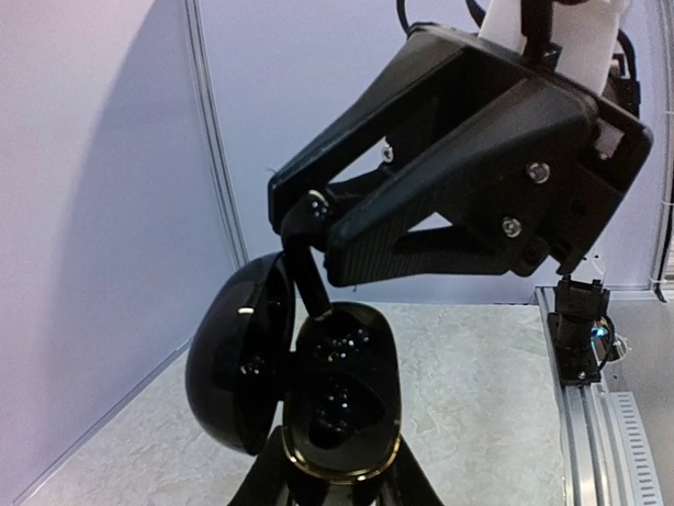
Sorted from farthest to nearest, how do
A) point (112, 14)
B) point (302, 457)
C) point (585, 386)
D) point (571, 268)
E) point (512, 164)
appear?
point (112, 14), point (585, 386), point (571, 268), point (512, 164), point (302, 457)

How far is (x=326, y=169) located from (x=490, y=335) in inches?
24.92

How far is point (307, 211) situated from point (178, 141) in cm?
81.3

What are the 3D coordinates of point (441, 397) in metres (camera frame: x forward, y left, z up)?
(0.515, -0.156, -0.216)

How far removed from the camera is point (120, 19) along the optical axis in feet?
1.867

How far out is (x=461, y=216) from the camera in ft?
0.367

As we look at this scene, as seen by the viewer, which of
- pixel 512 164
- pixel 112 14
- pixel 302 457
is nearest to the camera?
pixel 302 457

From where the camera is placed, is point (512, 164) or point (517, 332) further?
point (517, 332)

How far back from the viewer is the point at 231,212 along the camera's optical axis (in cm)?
94.0

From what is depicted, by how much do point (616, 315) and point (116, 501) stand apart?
905 mm

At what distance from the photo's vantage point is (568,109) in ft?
0.261

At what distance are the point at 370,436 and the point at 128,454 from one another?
588 mm

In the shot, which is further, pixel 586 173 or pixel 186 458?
pixel 186 458

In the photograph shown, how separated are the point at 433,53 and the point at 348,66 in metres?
0.684

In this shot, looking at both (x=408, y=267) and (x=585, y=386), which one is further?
(x=585, y=386)

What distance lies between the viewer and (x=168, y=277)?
0.750 metres

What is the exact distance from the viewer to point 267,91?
2.583 ft

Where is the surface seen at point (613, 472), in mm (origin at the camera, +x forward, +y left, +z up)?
(313, -334, -266)

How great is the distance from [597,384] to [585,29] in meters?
0.553

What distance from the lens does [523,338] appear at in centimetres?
60.2

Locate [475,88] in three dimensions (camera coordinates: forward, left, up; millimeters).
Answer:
(105, -44, 52)

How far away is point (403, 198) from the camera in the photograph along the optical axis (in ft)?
0.253

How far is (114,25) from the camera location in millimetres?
561
